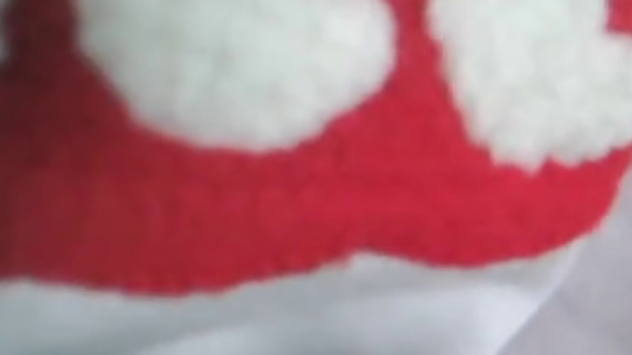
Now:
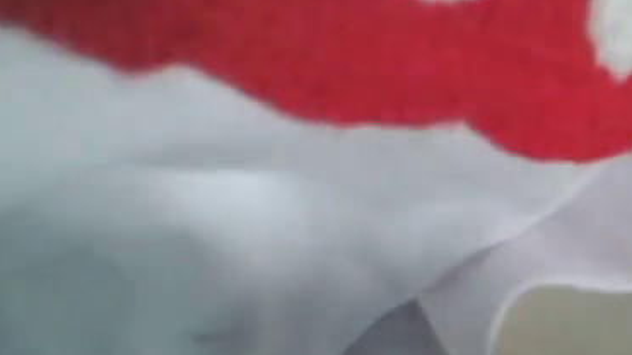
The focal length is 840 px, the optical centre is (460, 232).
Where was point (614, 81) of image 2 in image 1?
[526, 174]
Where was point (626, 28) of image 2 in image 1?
[513, 123]
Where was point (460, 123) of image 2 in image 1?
[357, 255]
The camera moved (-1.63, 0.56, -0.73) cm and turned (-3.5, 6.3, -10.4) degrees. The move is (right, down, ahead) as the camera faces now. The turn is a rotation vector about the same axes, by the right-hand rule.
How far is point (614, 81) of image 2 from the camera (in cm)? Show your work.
Same point in image 1: (526, 174)
Lens distortion: small
With the camera's turn undone = (526, 174) rotated by (3.5, -6.3, 10.4) degrees = (448, 127)
Shift in x = 448 − 614 = -166 px
Pixels from centre = 448 − 460 = -12 px
Depth = (focal length × move right − pixels from centre × move ahead) / shift = (840 × (-1.63) − (-12) × (-0.73)) / (-166) = (-1369.2 − 8.76) / (-166) = -1377.96 / (-166) = 8.3 cm
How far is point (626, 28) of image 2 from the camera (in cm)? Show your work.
Same point in image 1: (513, 123)
Lens distortion: small
With the camera's turn undone = (513, 123) rotated by (3.5, -6.3, 10.4) degrees = (445, 74)
Shift in x = 445 − 626 = -181 px
Pixels from centre = 445 − 460 = -15 px
Depth = (focal length × move right − pixels from centre × move ahead) / shift = (840 × (-1.63) − (-15) × (-0.73)) / (-181) = (-1369.2 − 10.95) / (-181) = -1380.15 / (-181) = 7.6 cm
